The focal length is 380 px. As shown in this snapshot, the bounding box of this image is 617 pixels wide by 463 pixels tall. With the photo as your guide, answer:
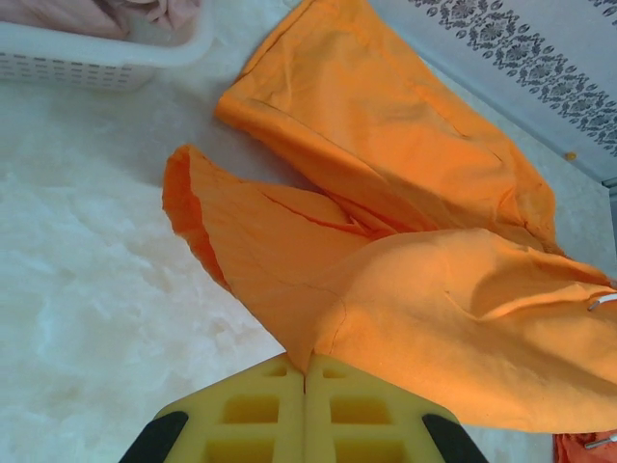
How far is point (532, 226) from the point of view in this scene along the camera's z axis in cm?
53.9

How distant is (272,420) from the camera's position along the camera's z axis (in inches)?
2.87

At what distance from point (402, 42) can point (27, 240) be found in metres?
0.498

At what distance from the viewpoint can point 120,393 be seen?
27.6 centimetres

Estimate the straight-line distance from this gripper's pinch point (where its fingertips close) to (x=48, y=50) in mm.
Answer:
226

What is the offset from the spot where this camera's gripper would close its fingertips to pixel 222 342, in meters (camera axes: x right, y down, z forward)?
(-0.068, 0.057, 0.227)

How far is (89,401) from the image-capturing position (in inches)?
10.44

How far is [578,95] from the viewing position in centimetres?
62.0

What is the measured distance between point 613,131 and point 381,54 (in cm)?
50.1

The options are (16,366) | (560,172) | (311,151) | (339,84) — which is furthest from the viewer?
(560,172)

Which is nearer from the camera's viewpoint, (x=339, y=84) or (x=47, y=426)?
(x=47, y=426)

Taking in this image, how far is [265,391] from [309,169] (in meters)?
0.327

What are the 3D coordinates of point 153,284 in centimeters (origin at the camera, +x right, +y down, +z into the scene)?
(-12.0, 4.0, 30.5)

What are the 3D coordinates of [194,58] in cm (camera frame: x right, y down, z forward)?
(-7.3, -11.9, 25.3)

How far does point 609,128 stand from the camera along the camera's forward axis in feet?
2.222

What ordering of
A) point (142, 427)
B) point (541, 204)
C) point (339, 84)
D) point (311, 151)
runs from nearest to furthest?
point (142, 427) < point (311, 151) < point (339, 84) < point (541, 204)

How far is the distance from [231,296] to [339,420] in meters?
0.271

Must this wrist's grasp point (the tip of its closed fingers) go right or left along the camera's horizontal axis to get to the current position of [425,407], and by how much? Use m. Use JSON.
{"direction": "right", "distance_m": 0.021}

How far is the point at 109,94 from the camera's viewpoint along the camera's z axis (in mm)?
321

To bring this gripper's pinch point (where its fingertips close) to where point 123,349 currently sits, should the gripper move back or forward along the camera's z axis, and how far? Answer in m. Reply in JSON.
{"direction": "forward", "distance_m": 0.190}

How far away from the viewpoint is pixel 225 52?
389 mm

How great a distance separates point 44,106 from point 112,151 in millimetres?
58

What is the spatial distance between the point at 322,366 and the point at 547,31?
63.9 cm

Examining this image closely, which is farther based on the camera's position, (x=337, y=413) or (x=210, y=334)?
(x=210, y=334)

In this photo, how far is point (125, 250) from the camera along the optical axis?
11.83 inches

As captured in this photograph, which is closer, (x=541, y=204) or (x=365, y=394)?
(x=365, y=394)

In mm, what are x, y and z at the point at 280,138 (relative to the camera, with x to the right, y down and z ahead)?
(-22, -94, 371)
